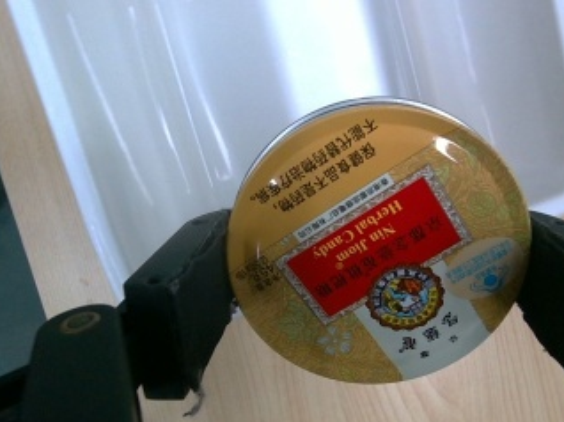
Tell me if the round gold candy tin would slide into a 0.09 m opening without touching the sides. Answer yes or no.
Yes.
